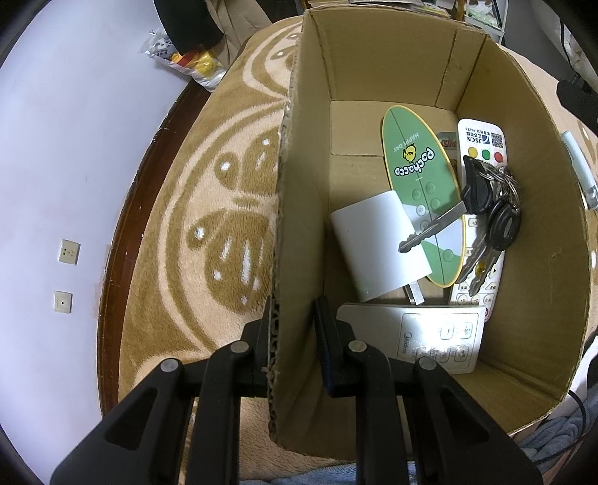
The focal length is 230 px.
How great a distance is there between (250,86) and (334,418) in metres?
0.376

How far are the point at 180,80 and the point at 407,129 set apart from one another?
3.891 ft

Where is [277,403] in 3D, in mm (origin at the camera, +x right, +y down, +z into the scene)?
(-6, 54, 64)

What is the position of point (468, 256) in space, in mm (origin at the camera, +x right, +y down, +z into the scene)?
(114, 9, 122)

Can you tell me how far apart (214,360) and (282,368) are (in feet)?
0.077

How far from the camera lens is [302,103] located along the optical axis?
0.296 ft

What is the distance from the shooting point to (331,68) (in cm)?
15.4

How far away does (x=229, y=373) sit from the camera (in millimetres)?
63

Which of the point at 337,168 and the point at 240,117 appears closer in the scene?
the point at 337,168

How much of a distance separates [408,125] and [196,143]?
0.801ft

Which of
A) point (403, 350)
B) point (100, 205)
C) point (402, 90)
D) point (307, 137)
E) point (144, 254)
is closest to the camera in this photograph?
point (307, 137)

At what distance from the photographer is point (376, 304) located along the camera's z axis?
0.457 ft

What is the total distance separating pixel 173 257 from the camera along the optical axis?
0.728 ft

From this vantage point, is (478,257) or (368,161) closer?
(478,257)

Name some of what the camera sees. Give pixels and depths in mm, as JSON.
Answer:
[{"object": "cardboard box", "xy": [299, 209], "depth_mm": 91}]

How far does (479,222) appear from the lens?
0.116 meters

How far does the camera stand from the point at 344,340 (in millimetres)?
84

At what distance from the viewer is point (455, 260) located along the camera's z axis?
12.2 cm
